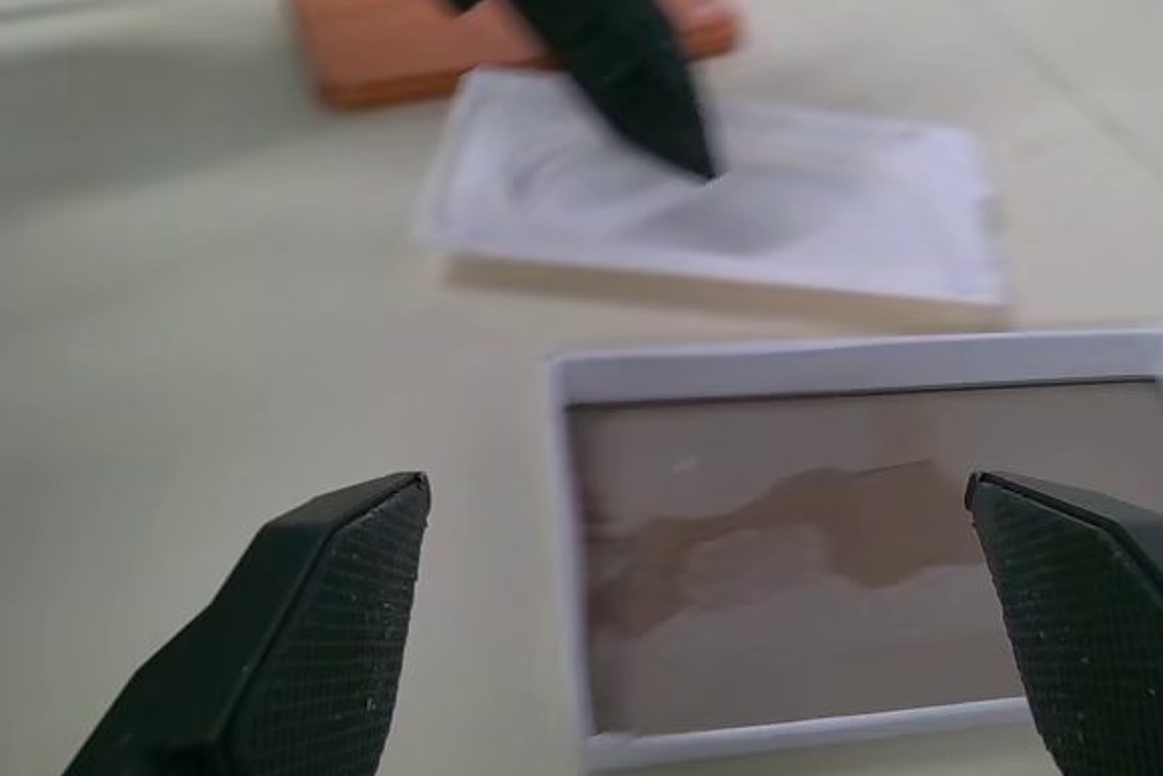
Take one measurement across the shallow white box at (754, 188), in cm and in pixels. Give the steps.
Physical size ≈ 18.5 cm
Edge pixels: (438, 156), (988, 213)
Size in the image = √((988 − 438)² + (213 − 156)²) = 553 px
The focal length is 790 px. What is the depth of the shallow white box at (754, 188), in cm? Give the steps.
Depth = focal length × physical size ÷ size in the image = 790 × 18.5 ÷ 553 = 26.4 cm
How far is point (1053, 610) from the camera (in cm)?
8.2
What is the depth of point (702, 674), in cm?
16.5
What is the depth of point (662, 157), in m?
0.229
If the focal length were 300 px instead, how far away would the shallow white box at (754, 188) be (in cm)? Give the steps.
Depth = focal length × physical size ÷ size in the image = 300 × 18.5 ÷ 553 = 10.0 cm
